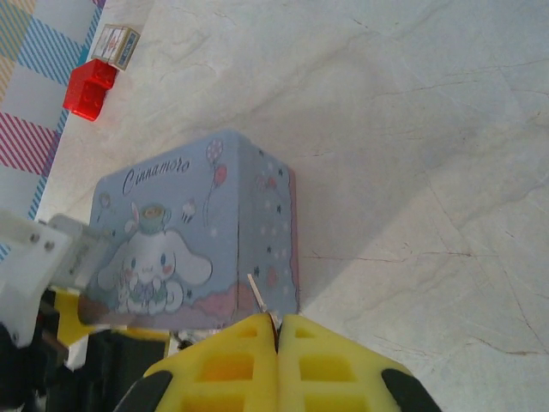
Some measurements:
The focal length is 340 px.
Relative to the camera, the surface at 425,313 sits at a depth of 0.20 m.
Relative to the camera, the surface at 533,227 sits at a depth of 0.18 m.
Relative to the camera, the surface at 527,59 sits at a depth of 0.20 m.
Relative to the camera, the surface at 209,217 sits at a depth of 0.20 m.
